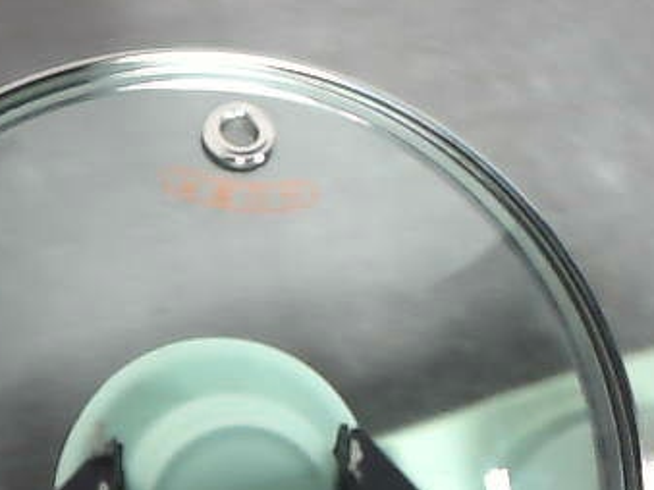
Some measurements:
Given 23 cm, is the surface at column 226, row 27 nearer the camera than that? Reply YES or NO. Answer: NO
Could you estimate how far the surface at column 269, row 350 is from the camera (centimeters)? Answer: 12.0
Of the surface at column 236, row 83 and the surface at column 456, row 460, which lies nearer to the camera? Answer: surface at column 236, row 83
